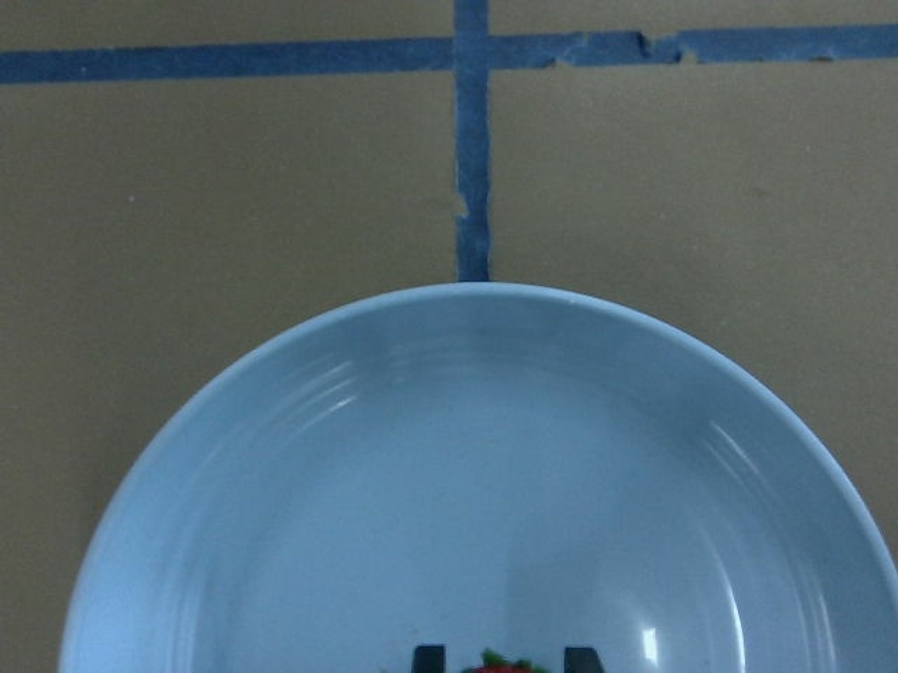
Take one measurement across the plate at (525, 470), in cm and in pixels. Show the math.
Actual span: about 16.7 cm
Opposite edges: (126, 478), (845, 478)
Span in the image = 845 - 126 = 719 px
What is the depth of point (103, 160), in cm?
18.5
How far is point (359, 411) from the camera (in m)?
0.171
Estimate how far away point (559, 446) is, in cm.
17.1
